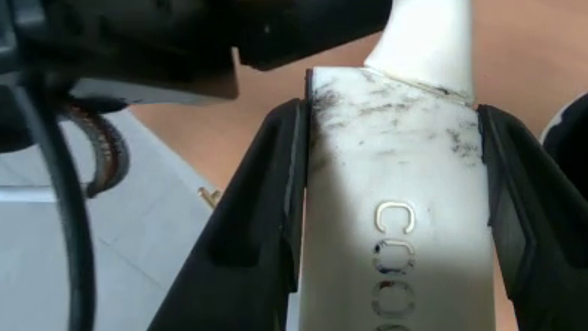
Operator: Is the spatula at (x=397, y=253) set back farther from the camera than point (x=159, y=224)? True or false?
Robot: false
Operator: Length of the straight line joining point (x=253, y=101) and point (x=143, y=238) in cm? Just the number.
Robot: 58.4
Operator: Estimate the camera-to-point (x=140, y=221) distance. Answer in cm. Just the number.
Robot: 111.4
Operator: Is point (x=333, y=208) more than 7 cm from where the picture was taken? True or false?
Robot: true
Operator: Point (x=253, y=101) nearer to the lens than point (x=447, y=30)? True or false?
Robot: false
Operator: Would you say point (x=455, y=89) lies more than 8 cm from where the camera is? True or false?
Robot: true
